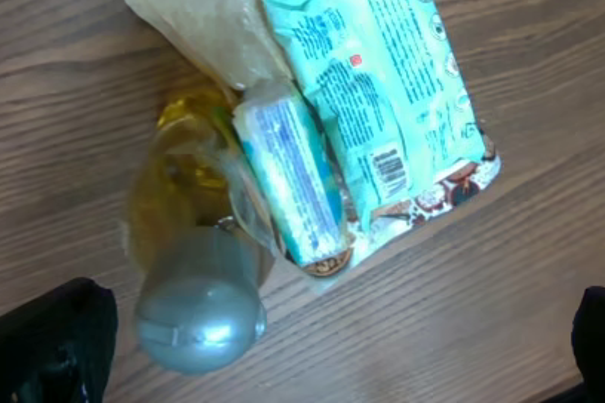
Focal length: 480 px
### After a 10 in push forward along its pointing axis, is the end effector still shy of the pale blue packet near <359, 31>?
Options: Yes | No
No

